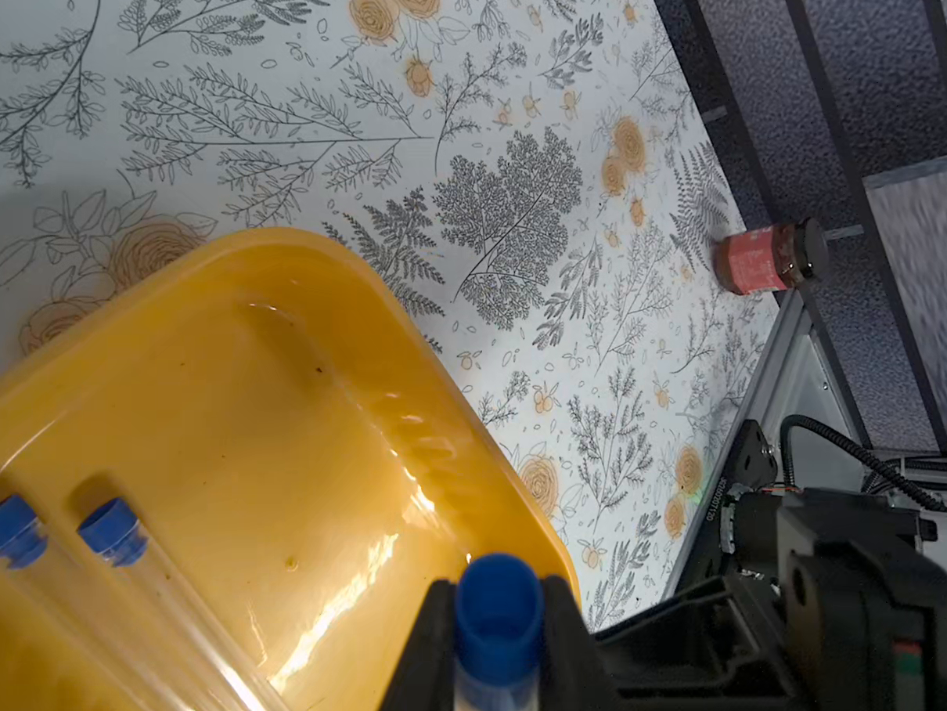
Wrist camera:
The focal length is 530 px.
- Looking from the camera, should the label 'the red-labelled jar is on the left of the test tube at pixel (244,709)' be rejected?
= yes
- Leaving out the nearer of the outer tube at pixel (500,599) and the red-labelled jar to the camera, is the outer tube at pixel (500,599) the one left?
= no
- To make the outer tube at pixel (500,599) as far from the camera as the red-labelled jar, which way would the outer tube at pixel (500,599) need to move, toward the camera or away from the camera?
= away from the camera
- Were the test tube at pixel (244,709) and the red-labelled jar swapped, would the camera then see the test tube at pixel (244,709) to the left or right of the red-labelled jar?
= right
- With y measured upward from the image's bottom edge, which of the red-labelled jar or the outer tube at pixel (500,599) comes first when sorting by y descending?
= the red-labelled jar
